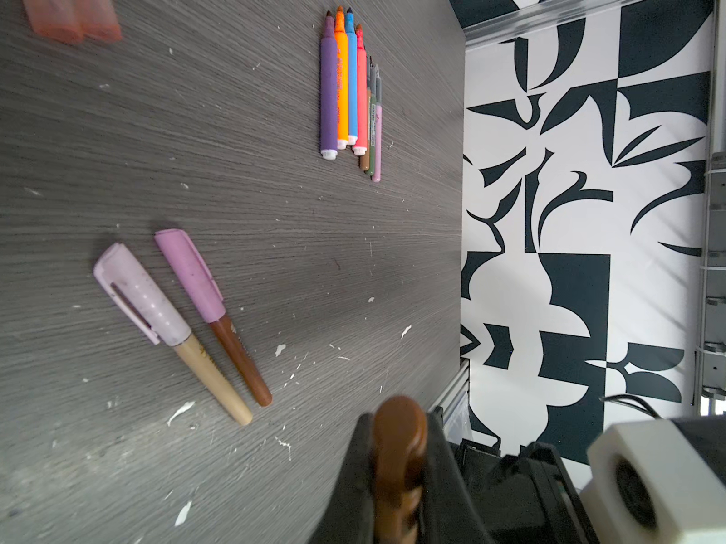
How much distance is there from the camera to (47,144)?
5.84 inches

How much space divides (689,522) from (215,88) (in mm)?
282

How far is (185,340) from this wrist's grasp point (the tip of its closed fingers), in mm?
145

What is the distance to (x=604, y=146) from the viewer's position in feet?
1.835

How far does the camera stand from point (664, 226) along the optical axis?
51.7 cm

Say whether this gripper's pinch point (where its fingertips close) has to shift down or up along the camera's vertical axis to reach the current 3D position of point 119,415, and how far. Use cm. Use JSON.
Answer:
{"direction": "down", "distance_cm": 2.2}

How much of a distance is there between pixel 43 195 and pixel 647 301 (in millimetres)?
803

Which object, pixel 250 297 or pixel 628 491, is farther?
pixel 250 297

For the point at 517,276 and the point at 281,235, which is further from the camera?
the point at 517,276

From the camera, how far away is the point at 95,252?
164mm

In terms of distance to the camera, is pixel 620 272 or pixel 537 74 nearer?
pixel 620 272

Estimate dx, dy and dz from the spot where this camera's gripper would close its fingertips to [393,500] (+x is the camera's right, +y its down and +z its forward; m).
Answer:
(-0.003, -0.001, -0.028)

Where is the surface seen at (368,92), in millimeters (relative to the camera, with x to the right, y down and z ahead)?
(7, -184, 327)

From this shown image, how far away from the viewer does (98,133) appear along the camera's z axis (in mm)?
161

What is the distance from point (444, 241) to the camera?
0.580m

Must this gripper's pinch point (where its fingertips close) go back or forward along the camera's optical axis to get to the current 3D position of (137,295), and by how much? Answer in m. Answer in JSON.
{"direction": "forward", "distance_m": 0.073}

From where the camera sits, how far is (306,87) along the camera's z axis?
10.52 inches

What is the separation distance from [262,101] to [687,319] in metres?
0.762

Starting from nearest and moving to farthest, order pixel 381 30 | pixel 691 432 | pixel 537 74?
pixel 691 432, pixel 381 30, pixel 537 74

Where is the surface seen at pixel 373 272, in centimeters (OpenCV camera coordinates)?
(1.6, -0.1, 37.2)

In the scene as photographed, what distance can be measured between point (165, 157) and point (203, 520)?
21.6 centimetres

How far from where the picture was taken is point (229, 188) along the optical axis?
8.53 inches

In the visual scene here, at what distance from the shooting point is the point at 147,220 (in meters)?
0.180

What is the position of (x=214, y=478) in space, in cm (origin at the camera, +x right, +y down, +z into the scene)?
(-9.8, 12.9, 22.2)

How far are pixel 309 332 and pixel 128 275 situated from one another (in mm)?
149

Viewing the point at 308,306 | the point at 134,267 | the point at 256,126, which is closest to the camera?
the point at 134,267

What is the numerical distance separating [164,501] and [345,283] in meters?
0.199
